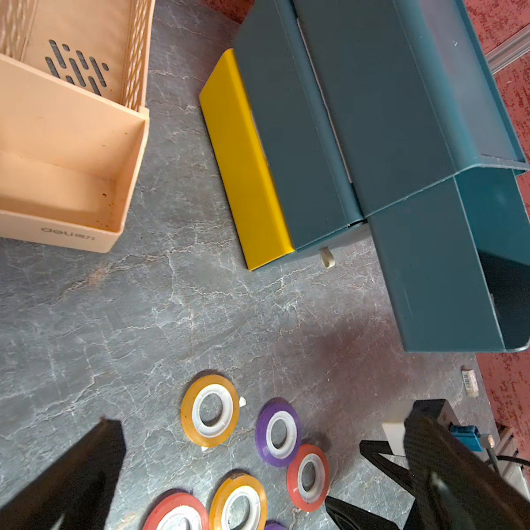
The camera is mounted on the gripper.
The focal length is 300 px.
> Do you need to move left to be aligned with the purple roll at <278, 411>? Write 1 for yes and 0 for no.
0
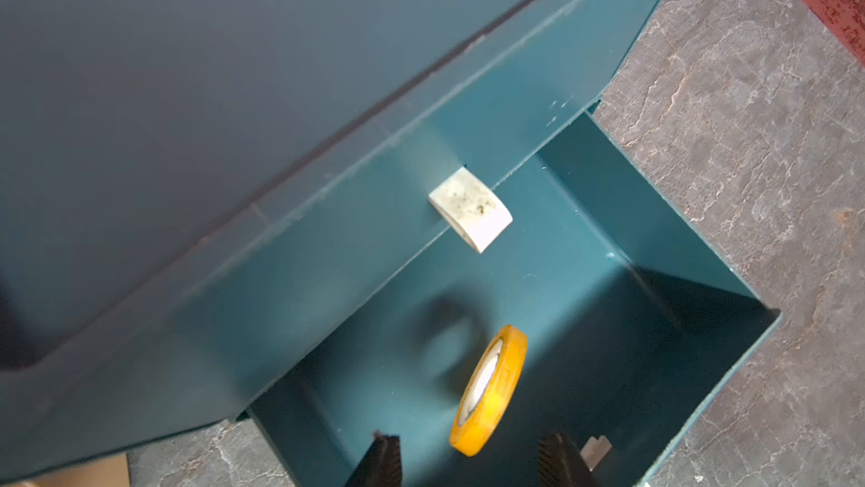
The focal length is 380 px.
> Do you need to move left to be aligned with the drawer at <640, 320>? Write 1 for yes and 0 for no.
0
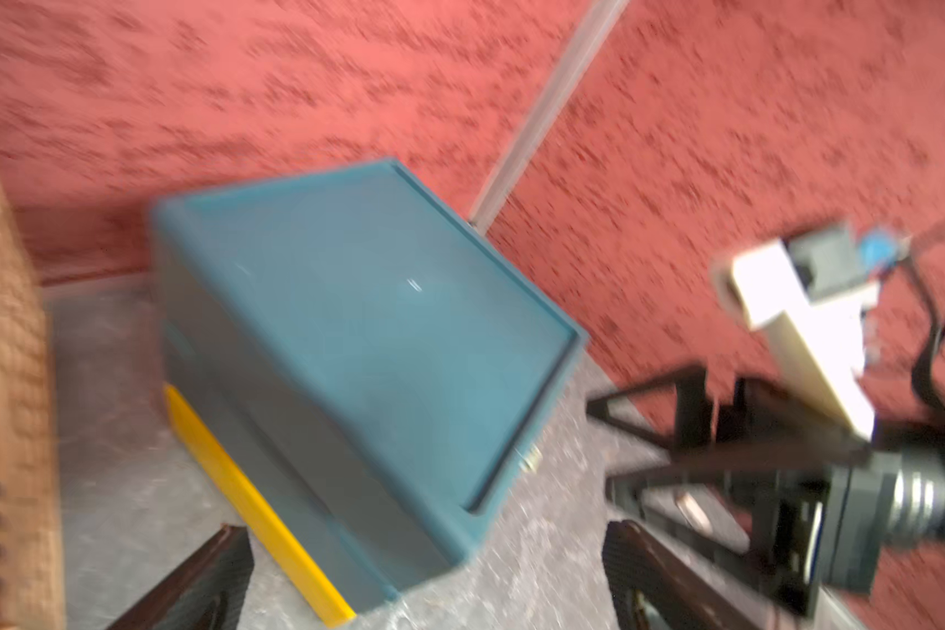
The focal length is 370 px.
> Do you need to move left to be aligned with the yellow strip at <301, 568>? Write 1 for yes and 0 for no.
1
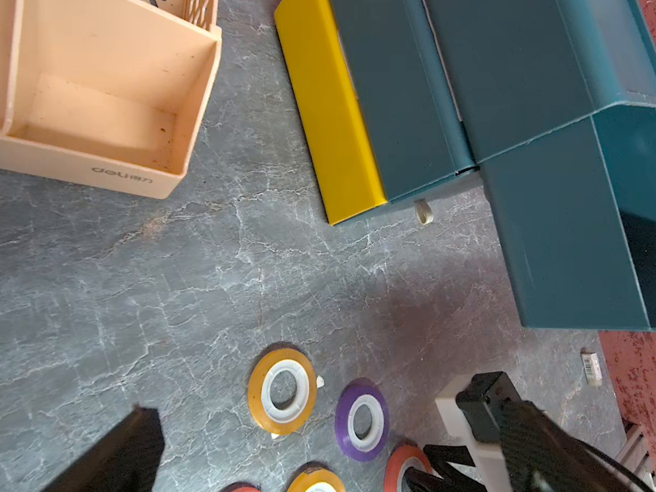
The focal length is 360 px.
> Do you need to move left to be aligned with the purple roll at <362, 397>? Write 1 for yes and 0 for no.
0
